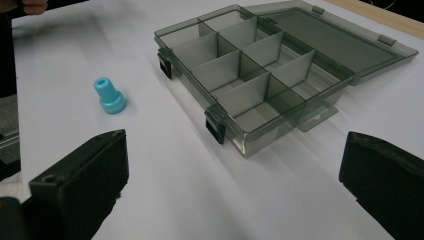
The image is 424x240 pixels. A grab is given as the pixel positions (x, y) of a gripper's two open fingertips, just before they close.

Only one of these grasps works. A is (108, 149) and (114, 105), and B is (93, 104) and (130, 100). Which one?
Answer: B

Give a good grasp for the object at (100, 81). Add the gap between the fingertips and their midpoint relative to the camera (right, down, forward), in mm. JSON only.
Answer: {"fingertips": [[92, 112], [132, 92]], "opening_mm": 48, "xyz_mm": [-112, -20, 247]}

